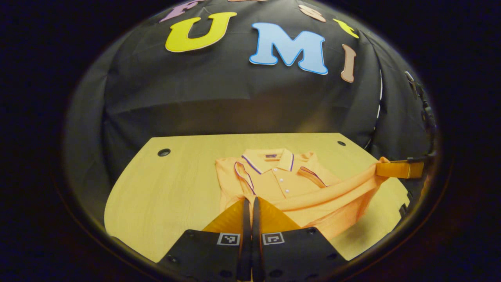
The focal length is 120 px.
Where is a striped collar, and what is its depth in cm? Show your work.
Pixel: (255, 156)
Edges: (247, 161), (293, 160)
Size in the image = sqrt((293 - 247)^2 + (161 - 160)^2) = 46 px
Real size ≈ 15.6 cm
Depth = focal length * real size / size in the image = 120 * 15.6 / 46 = 40.7 cm
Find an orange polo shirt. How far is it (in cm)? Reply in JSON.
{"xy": [282, 176], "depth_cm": 35.0}
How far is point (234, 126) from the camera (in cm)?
57.7
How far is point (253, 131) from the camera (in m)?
0.604
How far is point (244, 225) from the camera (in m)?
0.080
